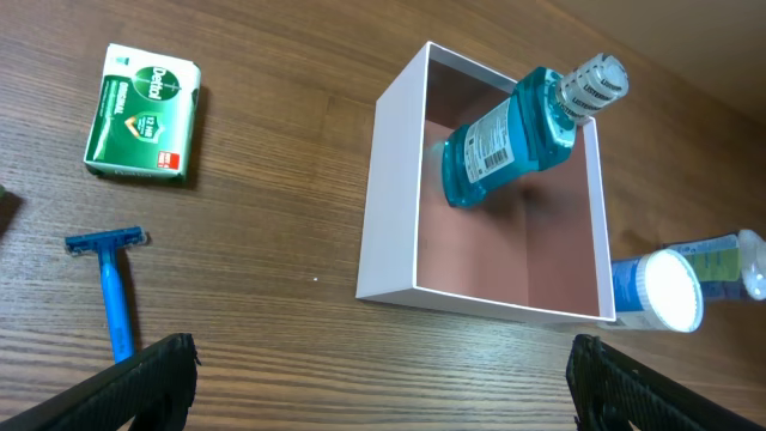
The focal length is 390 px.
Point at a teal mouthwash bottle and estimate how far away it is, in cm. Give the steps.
Pixel: (517, 143)
Edges: (446, 194), (618, 62)
Span in pixels = √((618 − 446)² + (194 − 62)²) = 217 px
True span ≈ 17.6 cm
Depth = focal length × true span / span in pixels = 390 × 17.6 / 217 = 31.6 cm
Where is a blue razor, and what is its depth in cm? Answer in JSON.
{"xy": [102, 243], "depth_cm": 23.7}
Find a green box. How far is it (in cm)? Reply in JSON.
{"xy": [139, 141], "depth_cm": 24.8}
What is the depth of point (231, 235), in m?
0.284
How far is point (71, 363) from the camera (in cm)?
22.5
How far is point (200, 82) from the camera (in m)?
0.303
